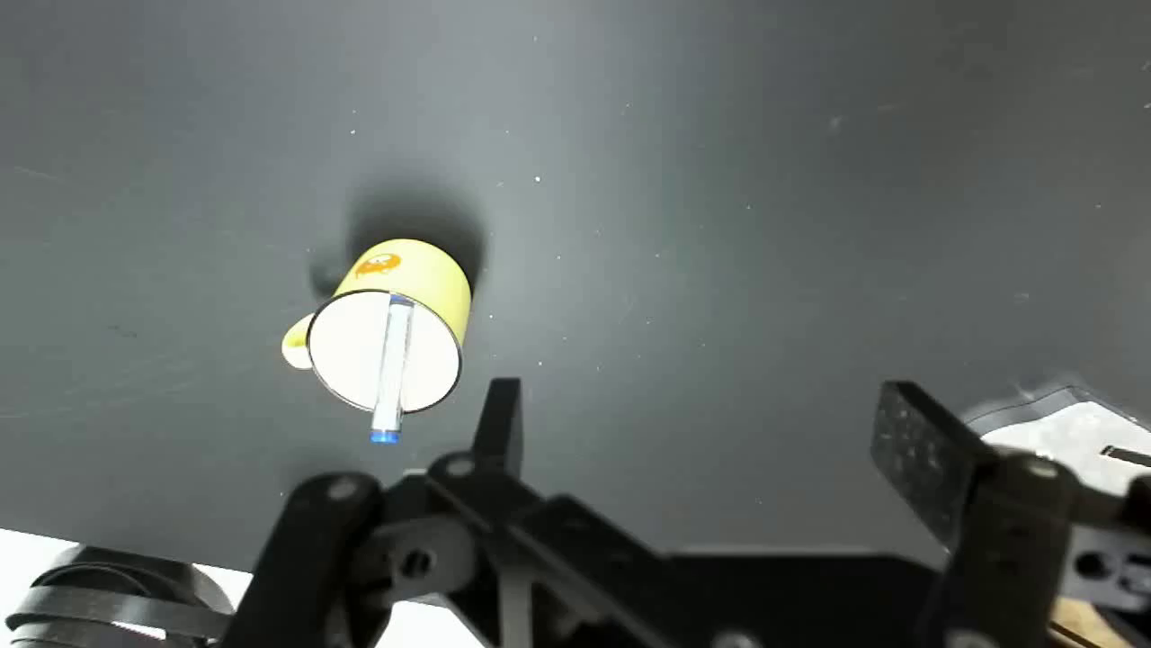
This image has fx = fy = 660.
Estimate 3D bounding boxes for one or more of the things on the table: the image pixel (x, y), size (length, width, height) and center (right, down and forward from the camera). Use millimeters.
1. yellow mug: [342, 342]; [110, 88, 89]; [-127, -9, 444] mm

